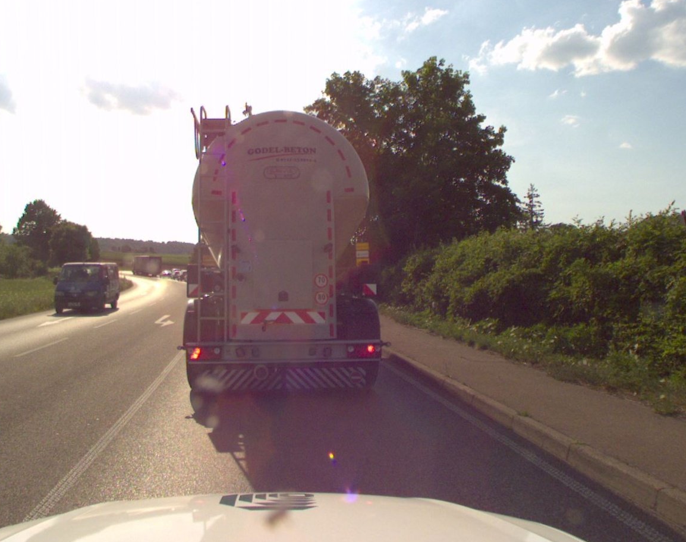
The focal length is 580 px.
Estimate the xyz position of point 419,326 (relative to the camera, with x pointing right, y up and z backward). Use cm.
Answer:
(189, -147, -1592)

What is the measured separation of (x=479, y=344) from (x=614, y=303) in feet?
8.71

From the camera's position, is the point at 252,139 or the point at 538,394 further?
the point at 252,139

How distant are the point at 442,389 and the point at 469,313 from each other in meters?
6.33

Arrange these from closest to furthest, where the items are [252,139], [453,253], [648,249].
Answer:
1. [252,139]
2. [648,249]
3. [453,253]

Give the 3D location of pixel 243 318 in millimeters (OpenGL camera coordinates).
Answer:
(-1296, -584, -7118)

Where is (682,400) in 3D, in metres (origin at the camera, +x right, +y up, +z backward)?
(3.40, -1.31, -6.52)

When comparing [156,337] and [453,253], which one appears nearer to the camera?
[156,337]

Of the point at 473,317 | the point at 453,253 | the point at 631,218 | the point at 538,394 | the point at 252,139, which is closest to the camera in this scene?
the point at 538,394

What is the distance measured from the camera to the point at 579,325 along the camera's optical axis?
9.61 metres

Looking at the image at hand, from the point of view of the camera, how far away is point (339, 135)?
26.3 feet

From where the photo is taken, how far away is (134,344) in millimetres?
12329

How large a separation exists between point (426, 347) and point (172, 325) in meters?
9.14

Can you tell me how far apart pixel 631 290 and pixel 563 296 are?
62.7 inches

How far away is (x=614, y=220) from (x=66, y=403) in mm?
10174

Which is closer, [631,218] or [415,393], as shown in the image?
[415,393]

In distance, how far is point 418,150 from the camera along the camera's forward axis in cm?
2818

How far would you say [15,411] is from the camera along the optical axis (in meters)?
6.14

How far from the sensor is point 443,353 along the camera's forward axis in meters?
10.7

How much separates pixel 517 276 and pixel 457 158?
16.3 m

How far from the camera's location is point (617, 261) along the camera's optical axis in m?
9.47

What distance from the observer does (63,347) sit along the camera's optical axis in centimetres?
1173

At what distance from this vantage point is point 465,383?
7.71 m
